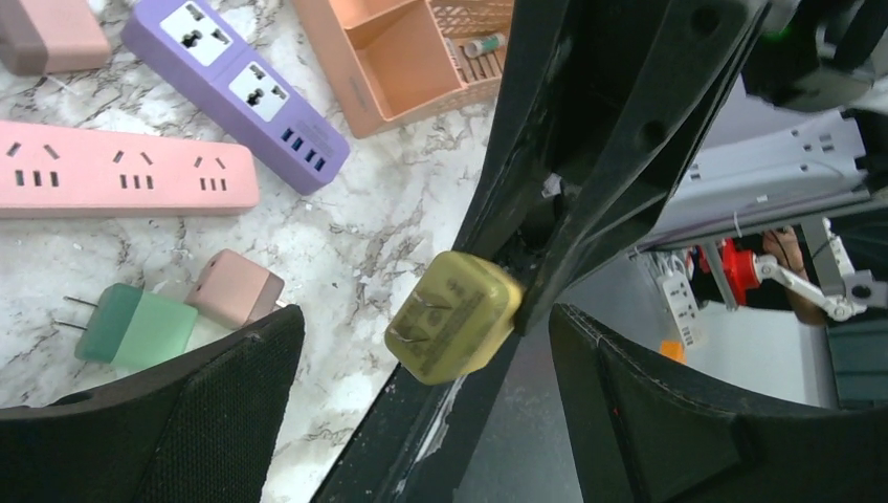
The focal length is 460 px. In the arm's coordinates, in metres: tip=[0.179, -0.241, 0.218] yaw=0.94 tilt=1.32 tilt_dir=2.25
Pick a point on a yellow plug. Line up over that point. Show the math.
Yellow plug: pixel (448, 330)
Where the gripper would land: (424, 314)
Error right in the picture: about 0.006 m
Error up in the picture: about -0.005 m
Picture right, in the arm's axes = (cos(yaw), sin(yaw)) = (cos(0.94), sin(0.94)) = (0.590, 0.808)
Picture up, in the arm's axes = (-sin(yaw), cos(yaw)) = (-0.808, 0.590)
Move = error right * picture right + error up * picture up = 0.006 * (0.590, 0.808) + (-0.005) * (-0.808, 0.590) = (0.008, 0.002) m
Goal = tip + move = (0.179, -0.241) + (0.008, 0.002) = (0.187, -0.239) m
Distance to move = sqrt(0.008^2 + 0.002^2) = 0.008 m
Lined up already (within 0.02 m)? 0.008 < 0.02, so yes
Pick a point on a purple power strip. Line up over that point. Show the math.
Purple power strip: pixel (177, 34)
Where the gripper would land: (424, 314)
Error right in the picture: about -0.058 m
Error up in the picture: about 0.195 m
Picture right, in the arm's axes = (cos(yaw), sin(yaw)) = (cos(0.94), sin(0.94)) = (0.590, 0.808)
Picture up, in the arm's axes = (-sin(yaw), cos(yaw)) = (-0.808, 0.590)
Move = error right * picture right + error up * picture up = -0.058 * (0.590, 0.808) + 0.195 * (-0.808, 0.590) = (-0.192, 0.068) m
Goal = tip + move = (0.179, -0.241) + (-0.192, 0.068) = (-0.013, -0.173) m
Distance to move = sqrt((-0.192)^2 + 0.068^2) = 0.204 m
Lined up already (within 0.02 m)? 0.204 >= 0.02, so no
